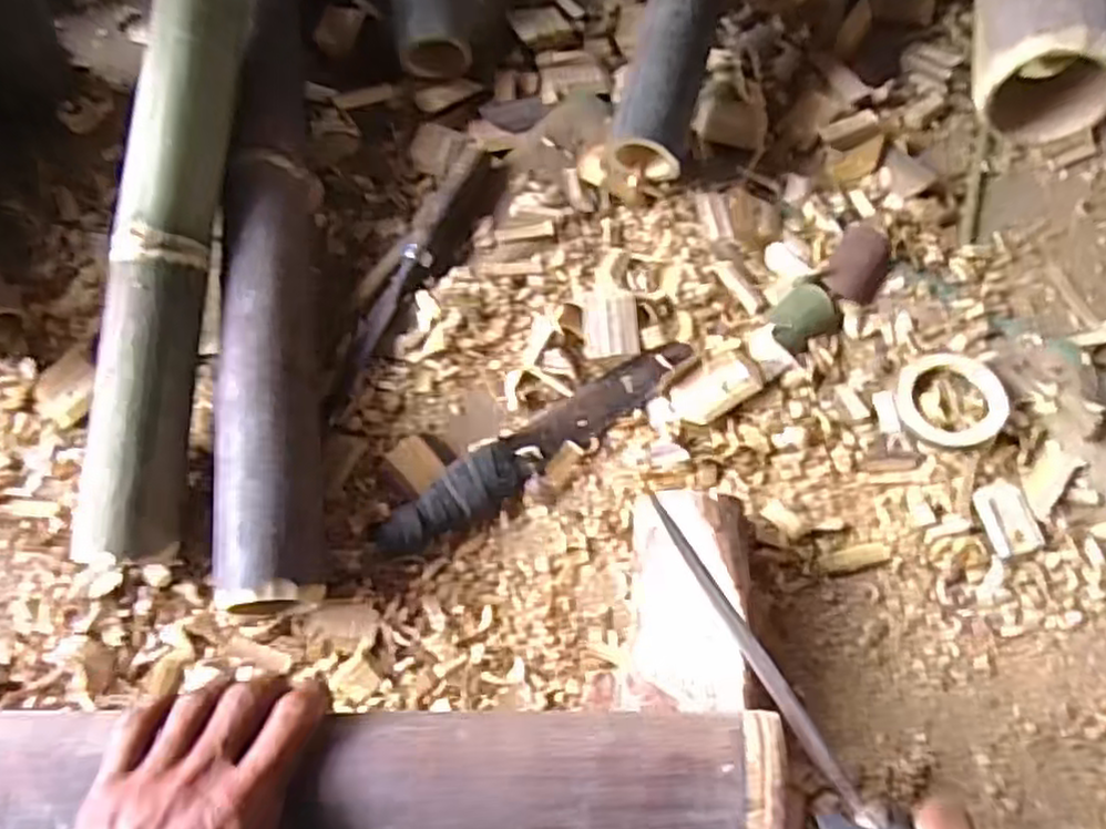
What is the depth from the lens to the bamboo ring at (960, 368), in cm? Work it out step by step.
Edge pixels: (894, 400), (1010, 400)
Real size parallel to the image plane ≈ 8.2 cm
Apparent size = 1010 - 894 = 116 px
Focal length ≈ 790 px
Distance = focal length × real size / apparent size = 790 × 8.2 / 116 = 55.8 cm
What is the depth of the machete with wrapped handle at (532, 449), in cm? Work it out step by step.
Edge pixels: (378, 552), (690, 345)
Real size parallel to the image plane ≈ 25.6 cm
Apparent size = √((690 - 378)² + (552 - 345)²) = 374 px
Distance = focal length × real size / apparent size = 790 × 25.6 / 374 = 54.1 cm
